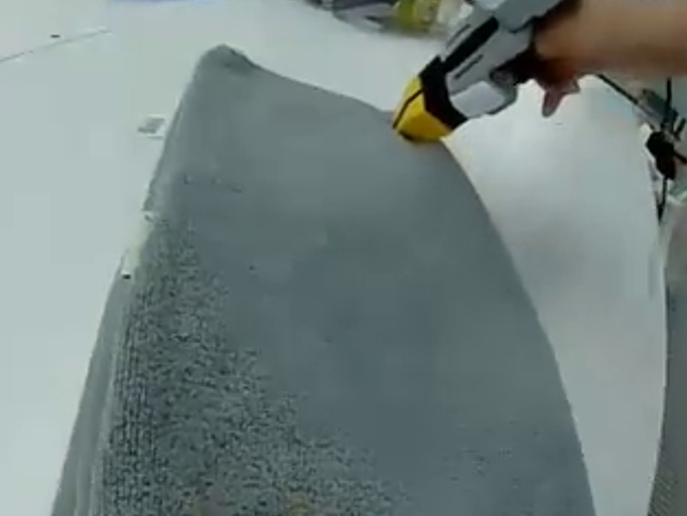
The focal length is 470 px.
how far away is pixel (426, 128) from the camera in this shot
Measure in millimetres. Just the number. 303
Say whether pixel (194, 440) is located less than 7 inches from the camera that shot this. Yes
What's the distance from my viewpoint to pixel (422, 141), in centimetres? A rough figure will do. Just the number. 32
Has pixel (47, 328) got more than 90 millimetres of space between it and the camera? Yes
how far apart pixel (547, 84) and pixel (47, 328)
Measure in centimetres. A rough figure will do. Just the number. 30
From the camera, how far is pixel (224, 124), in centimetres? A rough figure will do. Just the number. 23
